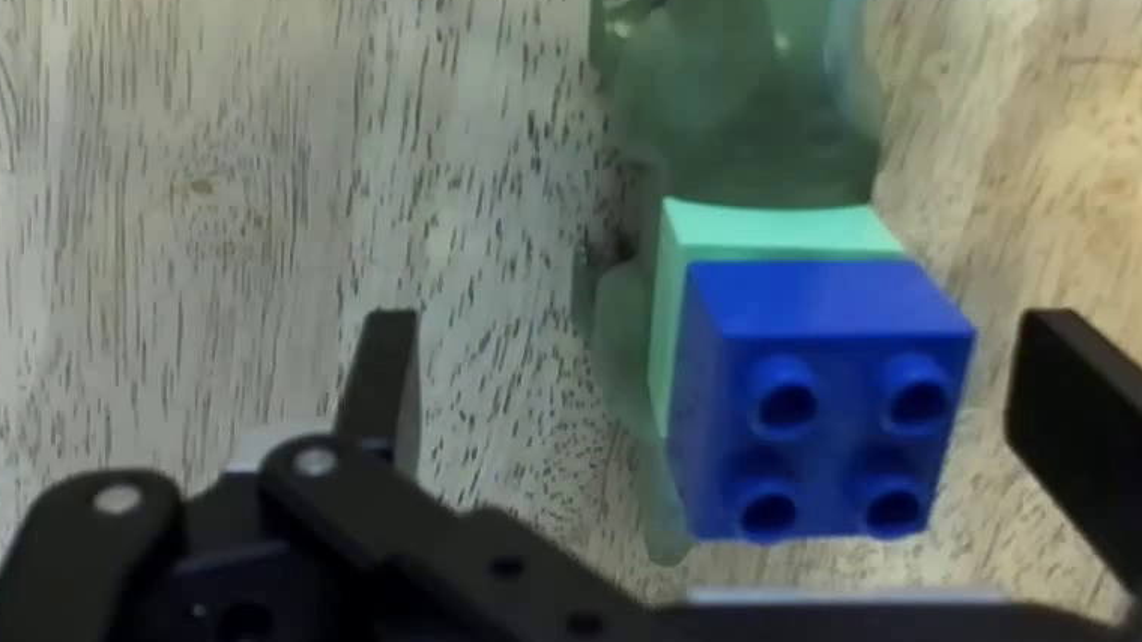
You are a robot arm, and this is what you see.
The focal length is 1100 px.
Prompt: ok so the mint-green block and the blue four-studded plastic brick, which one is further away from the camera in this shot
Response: mint-green block

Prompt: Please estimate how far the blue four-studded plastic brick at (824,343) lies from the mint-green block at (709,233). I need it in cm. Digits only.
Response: 2.9

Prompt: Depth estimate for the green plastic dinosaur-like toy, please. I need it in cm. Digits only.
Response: 16.4

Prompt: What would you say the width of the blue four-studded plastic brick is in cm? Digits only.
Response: 3.6

